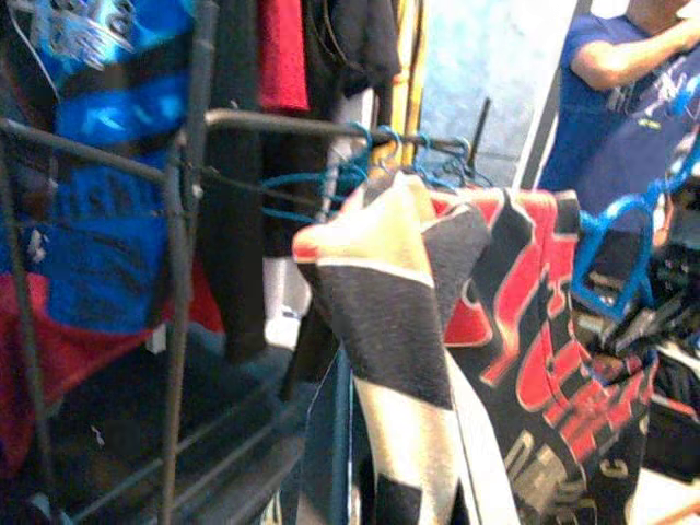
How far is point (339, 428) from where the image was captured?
0.245 feet

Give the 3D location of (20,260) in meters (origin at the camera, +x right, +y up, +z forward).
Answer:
(-0.506, -0.002, 0.675)

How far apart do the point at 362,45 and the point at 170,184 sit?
0.50 meters

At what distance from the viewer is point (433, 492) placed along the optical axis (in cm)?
6.5

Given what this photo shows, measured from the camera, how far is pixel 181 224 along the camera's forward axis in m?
0.49

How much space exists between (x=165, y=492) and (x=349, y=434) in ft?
2.40

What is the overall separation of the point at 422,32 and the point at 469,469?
1.05 m

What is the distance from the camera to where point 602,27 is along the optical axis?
1002 millimetres

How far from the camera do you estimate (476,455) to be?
0.07m

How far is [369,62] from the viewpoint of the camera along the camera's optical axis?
2.701 feet

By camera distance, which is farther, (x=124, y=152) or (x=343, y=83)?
(x=343, y=83)

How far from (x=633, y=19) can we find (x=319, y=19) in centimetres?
77.4

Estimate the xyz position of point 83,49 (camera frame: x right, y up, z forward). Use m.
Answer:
(-0.309, 0.243, 0.511)

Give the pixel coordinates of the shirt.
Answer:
(438,328)

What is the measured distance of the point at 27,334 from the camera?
723 mm

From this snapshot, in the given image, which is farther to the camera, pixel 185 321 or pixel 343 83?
pixel 343 83

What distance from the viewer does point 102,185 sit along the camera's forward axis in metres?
0.57

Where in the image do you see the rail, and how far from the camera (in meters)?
(283, 123), 0.556 meters
